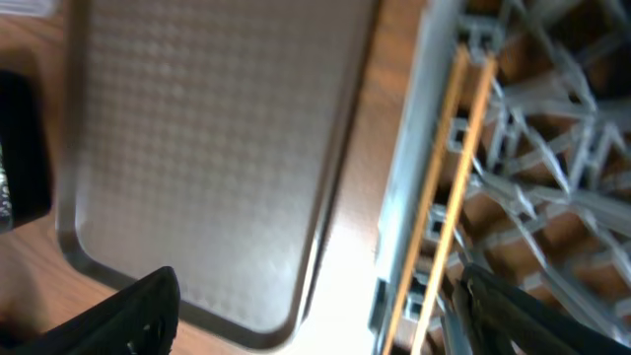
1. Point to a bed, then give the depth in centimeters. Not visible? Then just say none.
none
2. Give a pixel on any chopsticks, and its distance along the optical axis in centimeters. Not visible? Then just say none.
(459, 181), 22.6 cm
